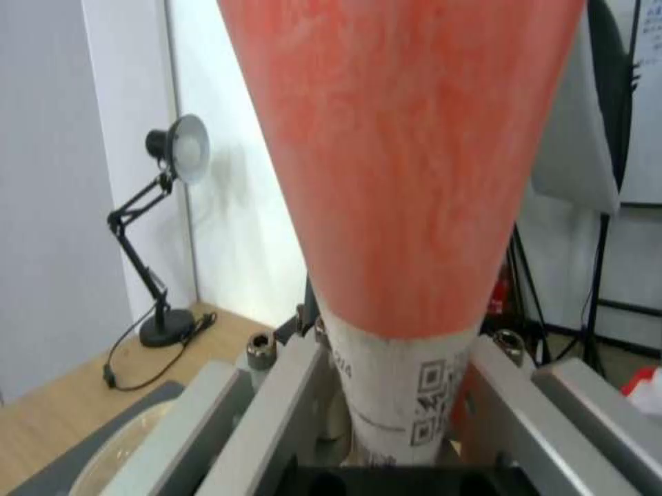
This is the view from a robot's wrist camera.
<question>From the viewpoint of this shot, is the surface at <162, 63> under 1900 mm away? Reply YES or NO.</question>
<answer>YES</answer>
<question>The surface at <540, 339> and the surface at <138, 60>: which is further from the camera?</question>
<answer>The surface at <540, 339></answer>
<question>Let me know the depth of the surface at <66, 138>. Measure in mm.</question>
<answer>1110 mm</answer>
